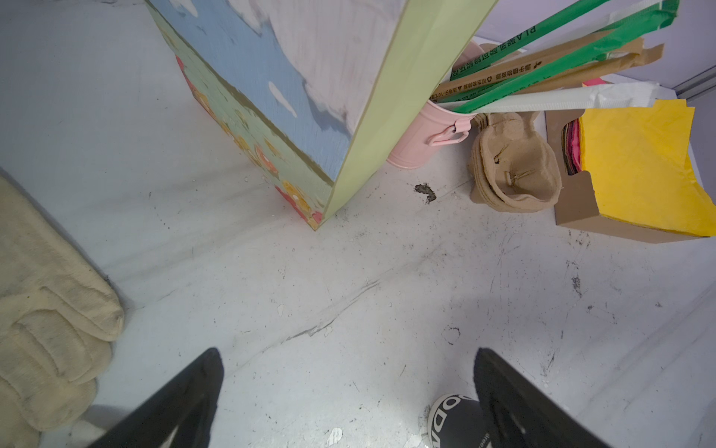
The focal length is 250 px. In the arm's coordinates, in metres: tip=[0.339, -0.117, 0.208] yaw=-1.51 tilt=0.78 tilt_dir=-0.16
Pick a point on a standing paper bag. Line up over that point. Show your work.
Standing paper bag: at (310, 96)
Spot straight below the gripper: (312, 324)
Offset right in the picture ≈ -0.019 m
Offset up in the picture ≈ 0.101 m
Picture right, in the arm's axes = (cos(yaw), sin(yaw)) = (cos(-1.51), sin(-1.51)) = (0.061, -0.998)
Picture up, in the arm's axes = (-sin(yaw), cos(yaw)) = (0.998, 0.061)
Move = offset right × picture right + offset up × picture up = -0.019 × (0.061, -0.998) + 0.101 × (0.998, 0.061) = (0.100, 0.025) m
Target = tip + move = (0.339, -0.117) + (0.100, 0.025) = (0.439, -0.092) m
Distance to move = √(0.100² + 0.025²) = 0.103 m
Lined up before moving (within 0.02 m)? 0.103 ≥ 0.02, so no
